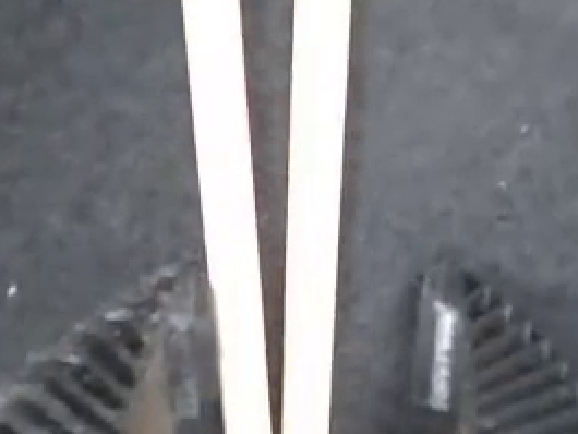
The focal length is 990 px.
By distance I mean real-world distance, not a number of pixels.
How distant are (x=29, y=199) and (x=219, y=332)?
2.7 centimetres

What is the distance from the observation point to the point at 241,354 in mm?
116

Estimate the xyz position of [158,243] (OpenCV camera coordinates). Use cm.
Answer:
(-1.5, 0.3, 11.6)

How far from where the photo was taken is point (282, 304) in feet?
0.390

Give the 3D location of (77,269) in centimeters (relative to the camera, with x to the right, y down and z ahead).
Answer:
(-2.5, 0.6, 11.8)

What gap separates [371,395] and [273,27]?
0.158 ft

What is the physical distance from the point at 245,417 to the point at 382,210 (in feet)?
0.097

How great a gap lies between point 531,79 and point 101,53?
0.157 ft

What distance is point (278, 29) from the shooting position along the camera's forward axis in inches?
4.23

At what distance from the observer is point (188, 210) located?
115mm

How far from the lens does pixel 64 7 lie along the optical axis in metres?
0.106

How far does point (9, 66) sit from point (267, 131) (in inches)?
1.15

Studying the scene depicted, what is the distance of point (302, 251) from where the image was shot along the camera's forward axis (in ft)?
0.372

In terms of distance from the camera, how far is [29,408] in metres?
0.097

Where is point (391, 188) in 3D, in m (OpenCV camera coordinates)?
(0.012, -0.003, 0.115)

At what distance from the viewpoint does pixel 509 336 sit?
10.6 centimetres

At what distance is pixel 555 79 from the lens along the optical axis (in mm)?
110
